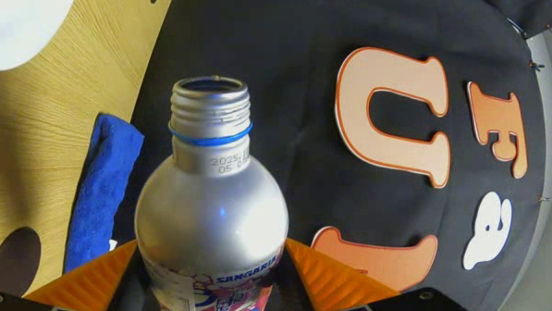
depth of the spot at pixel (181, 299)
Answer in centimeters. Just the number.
10.3
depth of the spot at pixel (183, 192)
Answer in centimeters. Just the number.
9.2
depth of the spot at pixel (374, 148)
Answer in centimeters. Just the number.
55.2
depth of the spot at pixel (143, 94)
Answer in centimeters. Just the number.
50.1
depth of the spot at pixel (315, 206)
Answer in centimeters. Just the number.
52.2
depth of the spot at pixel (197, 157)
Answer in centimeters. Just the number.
8.8
